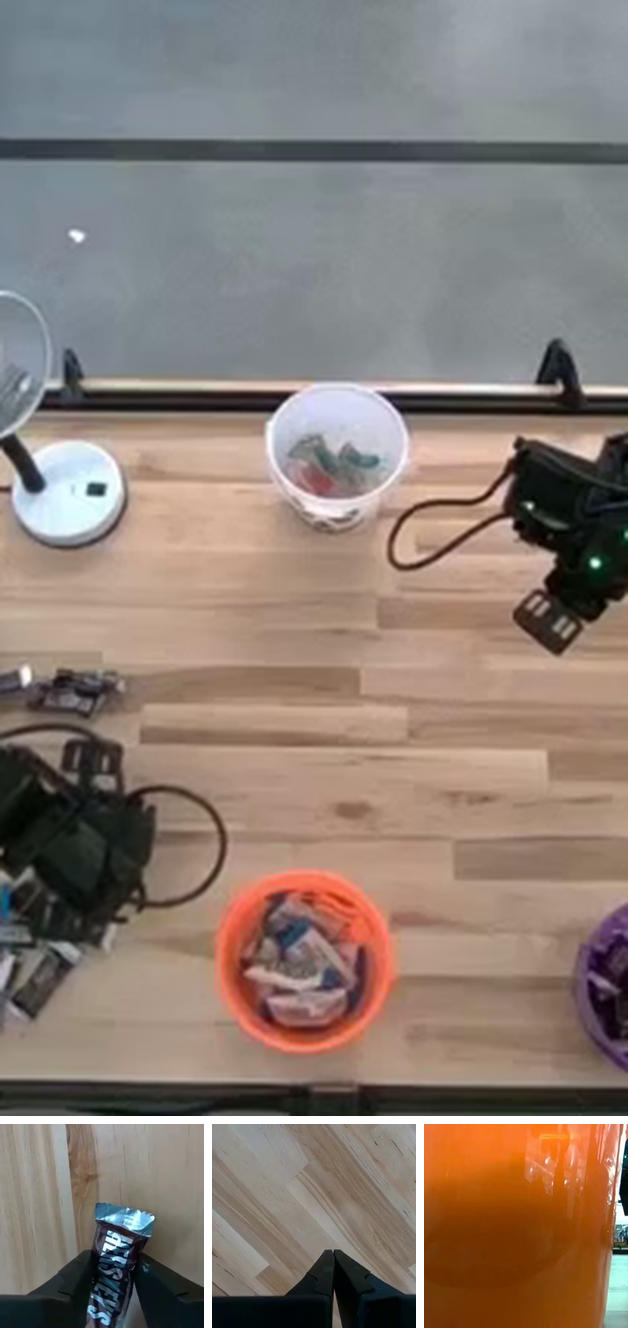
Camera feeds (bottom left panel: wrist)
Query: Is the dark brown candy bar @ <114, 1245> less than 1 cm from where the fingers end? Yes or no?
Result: no
